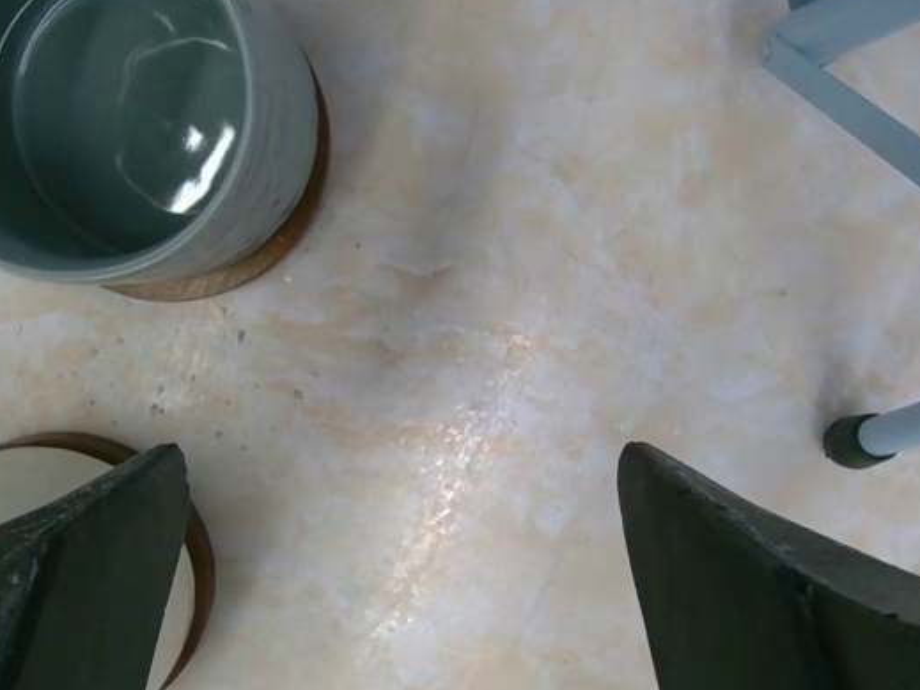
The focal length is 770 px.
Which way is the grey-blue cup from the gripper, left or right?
Left.

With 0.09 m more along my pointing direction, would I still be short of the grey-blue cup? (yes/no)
Yes.

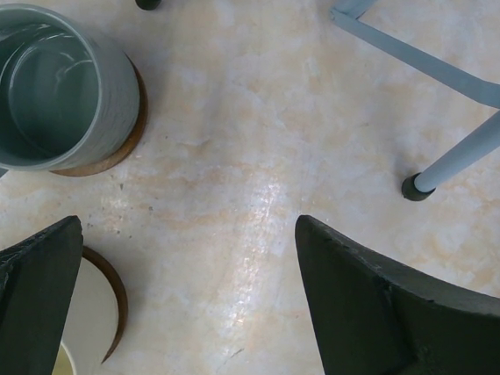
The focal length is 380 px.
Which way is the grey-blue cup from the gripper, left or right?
Left.

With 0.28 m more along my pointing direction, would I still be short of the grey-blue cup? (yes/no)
No.

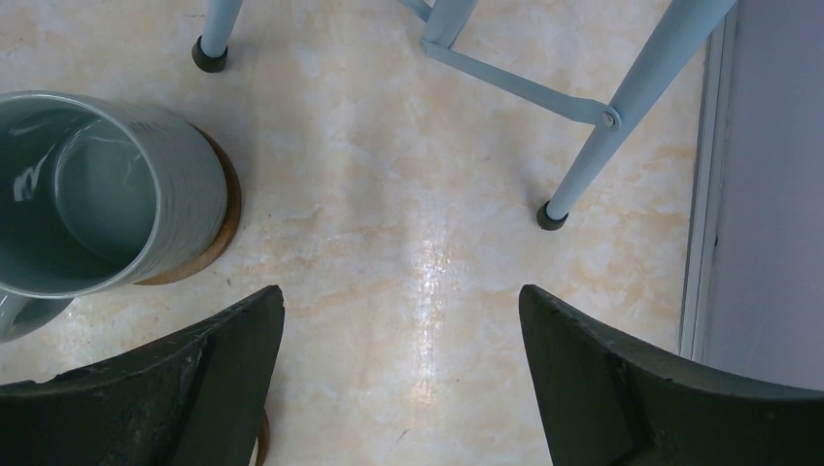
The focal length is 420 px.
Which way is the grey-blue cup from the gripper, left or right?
Left.

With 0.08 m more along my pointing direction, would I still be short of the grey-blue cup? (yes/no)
Yes.

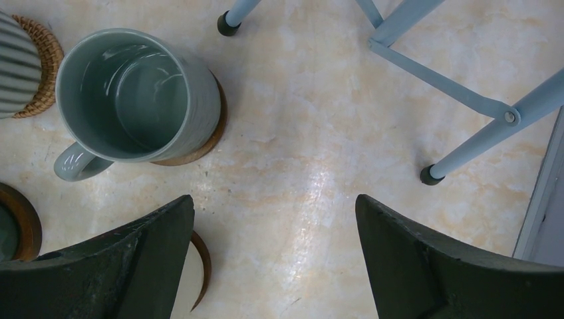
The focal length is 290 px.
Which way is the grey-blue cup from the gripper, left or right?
Left.

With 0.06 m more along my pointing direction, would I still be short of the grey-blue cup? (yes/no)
Yes.

